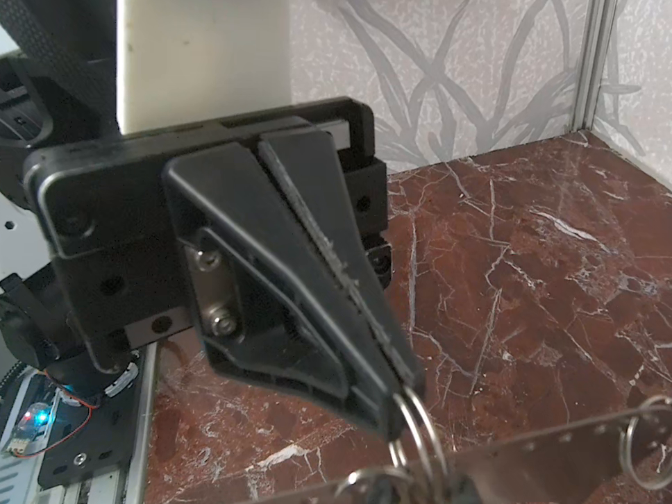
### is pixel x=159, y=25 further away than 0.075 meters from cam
Yes.

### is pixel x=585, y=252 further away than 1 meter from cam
No.

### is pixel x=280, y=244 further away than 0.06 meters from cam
Yes.

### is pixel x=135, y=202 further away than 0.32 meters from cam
No.

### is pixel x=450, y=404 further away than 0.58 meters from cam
No.

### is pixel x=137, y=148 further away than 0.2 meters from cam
No.

